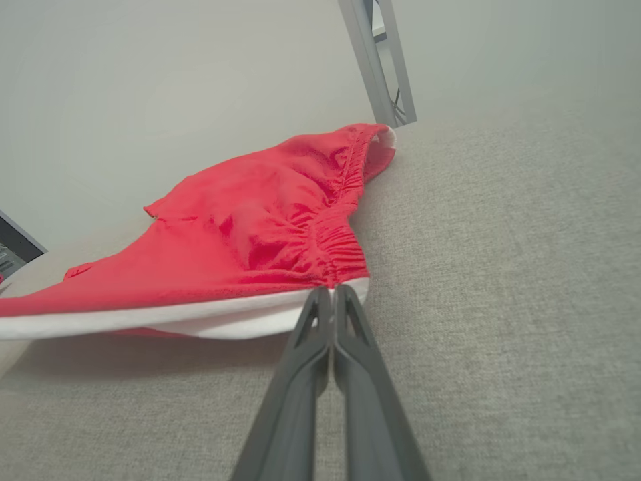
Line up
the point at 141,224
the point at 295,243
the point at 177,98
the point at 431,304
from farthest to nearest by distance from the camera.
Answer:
the point at 177,98
the point at 141,224
the point at 295,243
the point at 431,304

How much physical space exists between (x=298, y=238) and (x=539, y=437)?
0.122 metres

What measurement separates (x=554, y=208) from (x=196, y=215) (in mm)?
255

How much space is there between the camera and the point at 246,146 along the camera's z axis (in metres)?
0.666

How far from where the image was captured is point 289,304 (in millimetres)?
135

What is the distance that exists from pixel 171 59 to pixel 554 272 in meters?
0.656

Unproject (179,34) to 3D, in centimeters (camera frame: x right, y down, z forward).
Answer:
(-22.9, -33.4, 55.9)

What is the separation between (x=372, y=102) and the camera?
593mm

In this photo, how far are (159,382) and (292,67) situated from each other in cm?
54.2

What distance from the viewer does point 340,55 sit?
55.3cm

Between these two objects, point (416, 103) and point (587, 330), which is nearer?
point (587, 330)

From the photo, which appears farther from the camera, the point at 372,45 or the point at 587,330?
the point at 372,45

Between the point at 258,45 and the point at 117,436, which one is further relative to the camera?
the point at 258,45

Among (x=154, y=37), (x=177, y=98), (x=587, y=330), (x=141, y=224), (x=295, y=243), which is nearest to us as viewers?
(x=587, y=330)

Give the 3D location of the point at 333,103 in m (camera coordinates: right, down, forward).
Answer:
(0.022, -0.239, 0.601)

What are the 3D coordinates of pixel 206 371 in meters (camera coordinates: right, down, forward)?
(-0.057, 0.065, 0.161)

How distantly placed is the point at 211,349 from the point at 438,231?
0.135m

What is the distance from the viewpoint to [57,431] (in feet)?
0.565

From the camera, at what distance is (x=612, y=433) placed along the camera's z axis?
84 millimetres

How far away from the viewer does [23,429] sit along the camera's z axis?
0.610 feet

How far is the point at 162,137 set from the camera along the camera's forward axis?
0.676m

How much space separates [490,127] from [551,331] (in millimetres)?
184

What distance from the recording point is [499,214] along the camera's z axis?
0.547ft
